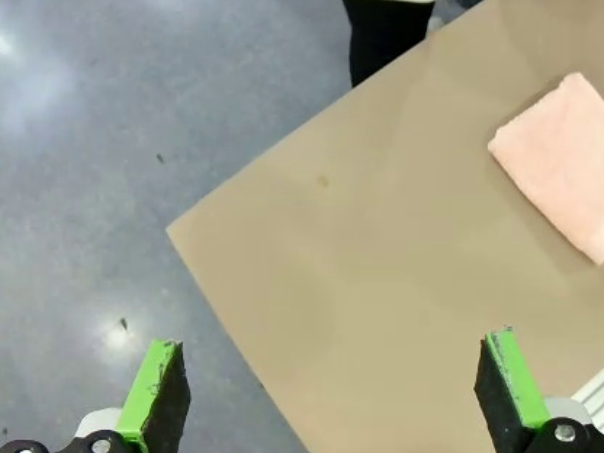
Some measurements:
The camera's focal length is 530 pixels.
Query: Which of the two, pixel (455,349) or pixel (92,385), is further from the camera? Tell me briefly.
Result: That's pixel (92,385).
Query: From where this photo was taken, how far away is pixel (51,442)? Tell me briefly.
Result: About 1.73 meters.
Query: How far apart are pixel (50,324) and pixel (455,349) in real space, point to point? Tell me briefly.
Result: It comes to 1.64 meters.
